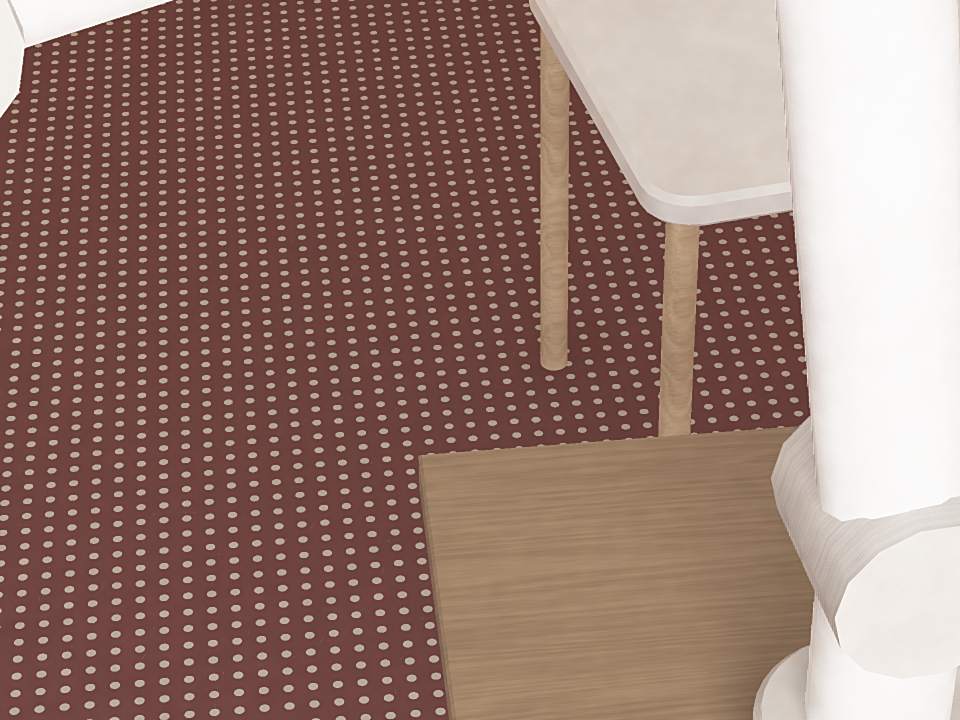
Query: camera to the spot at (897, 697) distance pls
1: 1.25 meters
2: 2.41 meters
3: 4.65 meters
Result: 1: 1.25 meters
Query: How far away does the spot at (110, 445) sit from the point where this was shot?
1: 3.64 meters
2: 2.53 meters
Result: 2: 2.53 meters
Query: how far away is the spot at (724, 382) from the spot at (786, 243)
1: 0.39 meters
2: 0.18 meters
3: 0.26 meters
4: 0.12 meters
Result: 3: 0.26 meters
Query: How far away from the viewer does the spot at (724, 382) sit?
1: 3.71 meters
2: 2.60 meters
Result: 2: 2.60 meters
